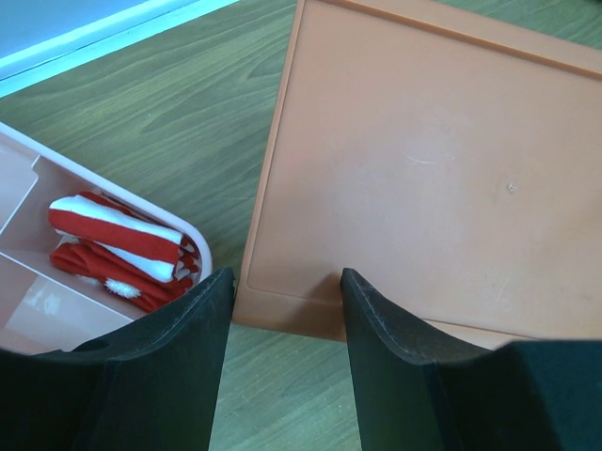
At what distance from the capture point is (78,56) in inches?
11.62

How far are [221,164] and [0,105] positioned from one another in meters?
0.173

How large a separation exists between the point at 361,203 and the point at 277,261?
0.145 feet

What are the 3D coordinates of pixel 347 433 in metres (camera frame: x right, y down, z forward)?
(0.035, 0.161, 0.288)

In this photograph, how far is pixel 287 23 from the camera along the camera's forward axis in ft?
1.054

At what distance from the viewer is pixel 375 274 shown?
155 millimetres

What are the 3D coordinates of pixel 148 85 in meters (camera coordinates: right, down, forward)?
(-0.127, -0.118, 0.298)

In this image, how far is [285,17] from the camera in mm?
322

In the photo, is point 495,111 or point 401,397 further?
point 495,111

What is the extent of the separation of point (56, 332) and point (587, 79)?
0.364 m

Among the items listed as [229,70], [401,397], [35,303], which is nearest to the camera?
[401,397]

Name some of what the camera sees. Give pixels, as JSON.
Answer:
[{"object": "pink tray", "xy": [199, 252]}]

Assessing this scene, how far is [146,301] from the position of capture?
9.38 inches

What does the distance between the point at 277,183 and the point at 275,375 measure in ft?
0.614

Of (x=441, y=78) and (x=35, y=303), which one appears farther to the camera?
(x=35, y=303)

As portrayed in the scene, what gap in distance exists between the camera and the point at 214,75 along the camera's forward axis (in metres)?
0.306

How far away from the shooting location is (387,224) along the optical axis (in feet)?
0.522

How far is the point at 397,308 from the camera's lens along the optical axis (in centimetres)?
10.0
